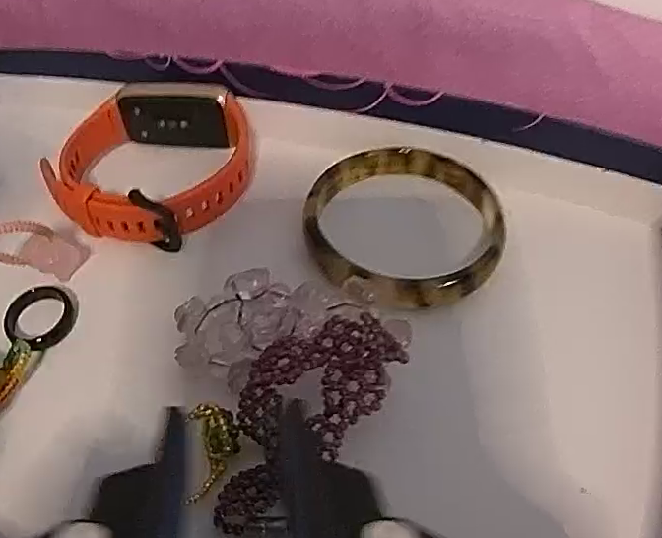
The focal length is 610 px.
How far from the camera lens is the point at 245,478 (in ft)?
0.43

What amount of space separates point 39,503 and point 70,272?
74 millimetres

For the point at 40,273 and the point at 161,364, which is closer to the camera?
the point at 161,364

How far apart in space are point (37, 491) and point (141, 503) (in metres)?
0.07

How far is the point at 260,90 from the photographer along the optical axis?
0.666 ft

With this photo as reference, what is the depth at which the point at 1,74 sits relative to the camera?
9.19 inches

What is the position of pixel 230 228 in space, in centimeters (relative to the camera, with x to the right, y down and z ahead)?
(-3.1, -1.3, 18.7)

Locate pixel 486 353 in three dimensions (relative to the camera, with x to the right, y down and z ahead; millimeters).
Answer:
(42, 22, 158)

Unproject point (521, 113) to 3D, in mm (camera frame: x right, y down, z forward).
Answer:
(61, -48, 179)

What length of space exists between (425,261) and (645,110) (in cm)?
12.8

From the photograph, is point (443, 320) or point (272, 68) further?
point (272, 68)

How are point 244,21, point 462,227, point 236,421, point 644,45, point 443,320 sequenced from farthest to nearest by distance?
point 244,21
point 644,45
point 462,227
point 443,320
point 236,421

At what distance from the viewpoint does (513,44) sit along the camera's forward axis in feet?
0.74

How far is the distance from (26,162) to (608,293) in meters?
0.21

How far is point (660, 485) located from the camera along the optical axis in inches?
5.13

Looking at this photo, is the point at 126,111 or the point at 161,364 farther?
the point at 126,111

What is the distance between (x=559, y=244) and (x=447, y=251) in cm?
3.7

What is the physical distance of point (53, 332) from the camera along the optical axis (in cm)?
15.8

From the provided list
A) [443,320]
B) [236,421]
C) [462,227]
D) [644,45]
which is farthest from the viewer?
[644,45]

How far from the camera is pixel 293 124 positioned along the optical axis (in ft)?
0.67

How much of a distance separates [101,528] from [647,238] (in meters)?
0.18

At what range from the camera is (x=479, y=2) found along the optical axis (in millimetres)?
225

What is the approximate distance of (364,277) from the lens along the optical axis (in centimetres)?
16.2
